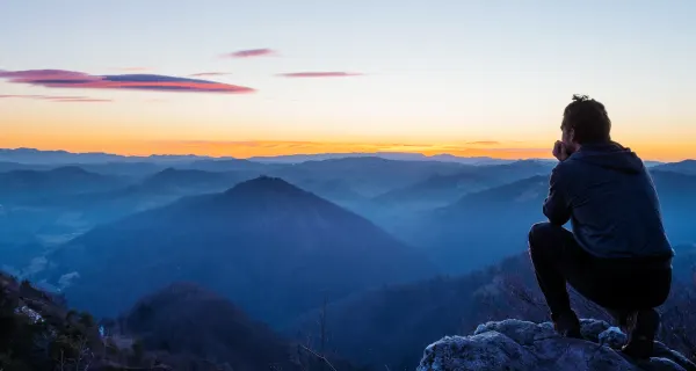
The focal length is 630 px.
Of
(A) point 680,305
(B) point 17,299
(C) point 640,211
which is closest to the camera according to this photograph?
(C) point 640,211

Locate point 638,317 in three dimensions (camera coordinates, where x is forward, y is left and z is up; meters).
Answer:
(5.02, -2.32, -1.05)

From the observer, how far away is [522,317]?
1088 centimetres

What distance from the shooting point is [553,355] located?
5035 millimetres

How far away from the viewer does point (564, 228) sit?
17.0ft

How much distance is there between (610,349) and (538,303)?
3.67 metres

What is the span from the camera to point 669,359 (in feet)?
17.1

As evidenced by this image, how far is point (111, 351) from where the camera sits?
1923 centimetres

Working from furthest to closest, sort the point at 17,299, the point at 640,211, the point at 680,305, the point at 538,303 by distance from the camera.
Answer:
the point at 17,299
the point at 680,305
the point at 538,303
the point at 640,211

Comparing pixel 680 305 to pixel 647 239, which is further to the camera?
pixel 680 305

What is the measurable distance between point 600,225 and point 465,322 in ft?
37.9

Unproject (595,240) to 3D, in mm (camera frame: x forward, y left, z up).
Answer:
(4770, -1883, -419)

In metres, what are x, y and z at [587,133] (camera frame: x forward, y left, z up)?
(5.00, -1.91, 0.41)

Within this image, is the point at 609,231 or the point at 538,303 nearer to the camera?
the point at 609,231

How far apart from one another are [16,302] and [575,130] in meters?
12.3

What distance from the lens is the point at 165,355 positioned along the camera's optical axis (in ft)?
156

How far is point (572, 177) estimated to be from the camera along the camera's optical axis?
4730 mm

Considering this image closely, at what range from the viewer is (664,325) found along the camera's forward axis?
27.1ft

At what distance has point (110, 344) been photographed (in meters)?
21.0

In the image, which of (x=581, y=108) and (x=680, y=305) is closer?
(x=581, y=108)

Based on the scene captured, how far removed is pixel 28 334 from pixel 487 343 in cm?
1059

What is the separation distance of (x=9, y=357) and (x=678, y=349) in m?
10.5

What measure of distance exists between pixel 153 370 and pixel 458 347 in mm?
17538
